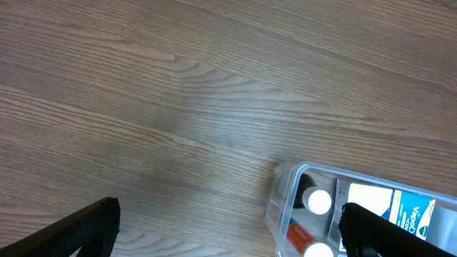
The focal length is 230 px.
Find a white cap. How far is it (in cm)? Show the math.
Location: (316, 198)
Endpoints: (311, 211), (321, 190)
Apparent size = sqrt((321 - 311)^2 + (211 - 190)^2) = 23 px
Physical size ≈ 2.8 cm
Distance = focal length * physical size / apparent size = 230 * 2.8 / 23 = 28.0 cm
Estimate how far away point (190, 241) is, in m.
0.369
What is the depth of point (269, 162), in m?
0.391
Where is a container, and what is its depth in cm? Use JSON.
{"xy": [280, 215], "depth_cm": 29.8}
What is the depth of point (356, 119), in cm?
41.7
